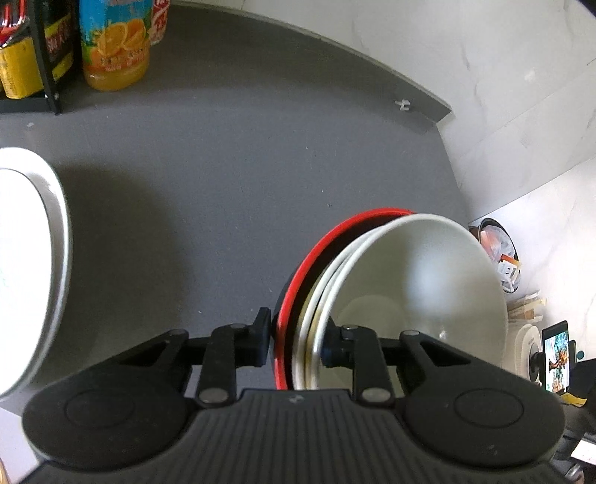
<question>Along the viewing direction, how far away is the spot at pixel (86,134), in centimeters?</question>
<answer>20.7 centimeters</answer>
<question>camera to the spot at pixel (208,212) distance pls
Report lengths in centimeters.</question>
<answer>23.8 centimeters</answer>
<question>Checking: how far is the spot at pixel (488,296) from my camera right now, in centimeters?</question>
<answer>16.5 centimeters</answer>
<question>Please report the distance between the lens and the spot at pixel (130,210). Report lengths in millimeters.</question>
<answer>208 millimeters</answer>
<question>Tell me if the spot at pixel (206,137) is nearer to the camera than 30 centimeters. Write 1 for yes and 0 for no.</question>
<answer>1</answer>
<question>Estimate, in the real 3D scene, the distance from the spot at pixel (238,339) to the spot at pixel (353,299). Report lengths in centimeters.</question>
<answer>11.2 centimeters</answer>
